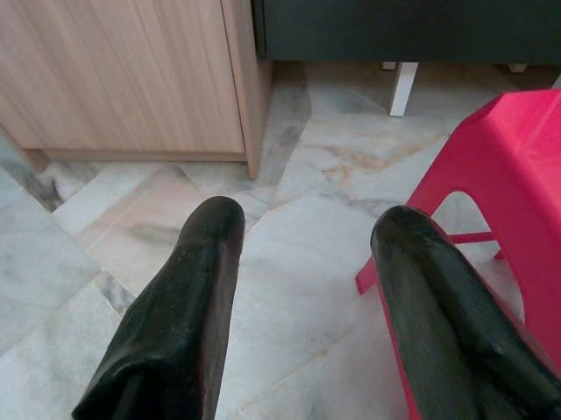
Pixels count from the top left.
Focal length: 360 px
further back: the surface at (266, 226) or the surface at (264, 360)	surface at (266, 226)
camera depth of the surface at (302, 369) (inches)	24
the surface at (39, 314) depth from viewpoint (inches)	27
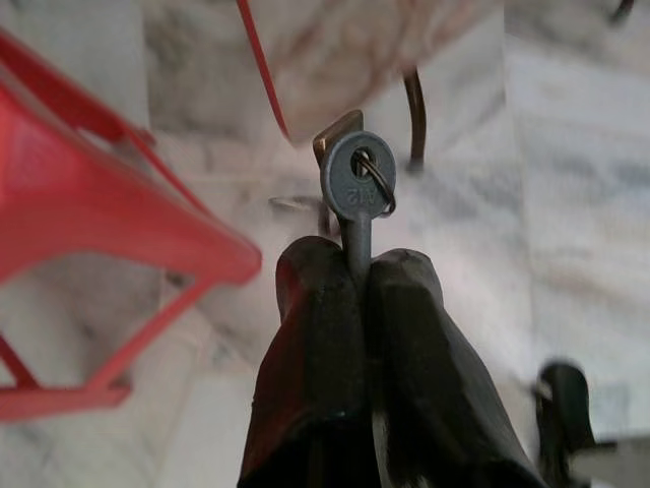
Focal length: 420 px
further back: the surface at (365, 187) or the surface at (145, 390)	surface at (145, 390)
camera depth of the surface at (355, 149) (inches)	3
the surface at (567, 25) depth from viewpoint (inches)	30
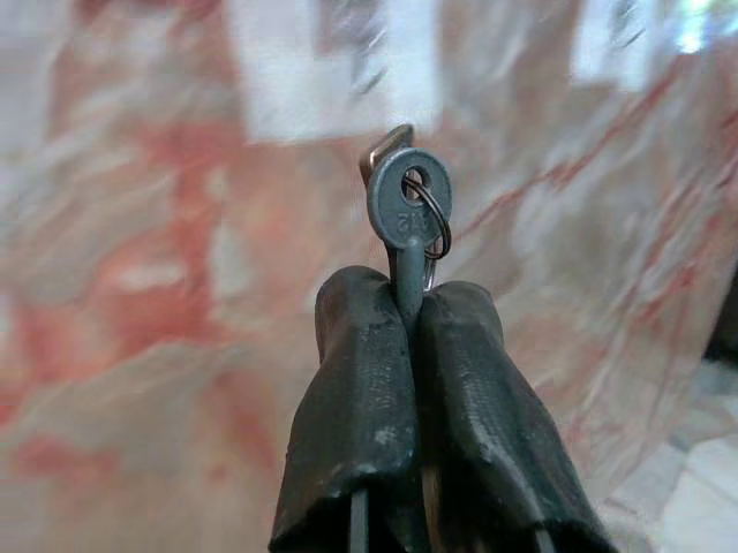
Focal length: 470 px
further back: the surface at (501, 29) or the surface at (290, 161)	surface at (501, 29)
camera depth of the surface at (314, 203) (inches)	9
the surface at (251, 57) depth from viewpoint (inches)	7
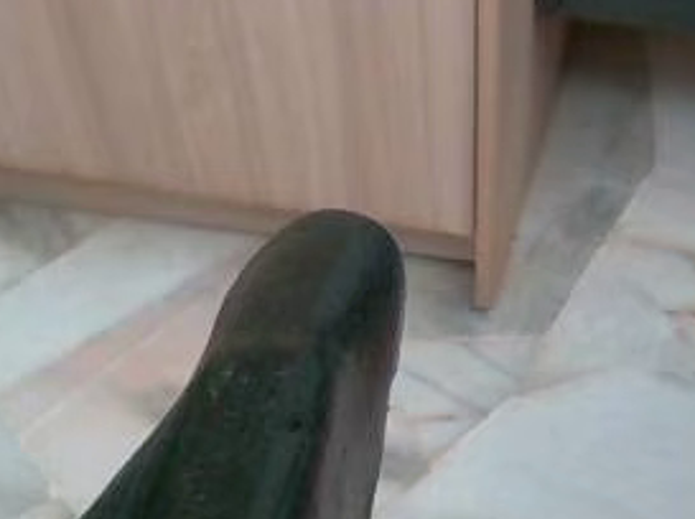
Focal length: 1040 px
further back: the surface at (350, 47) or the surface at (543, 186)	surface at (543, 186)
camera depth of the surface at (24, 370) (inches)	37
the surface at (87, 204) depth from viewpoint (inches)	42
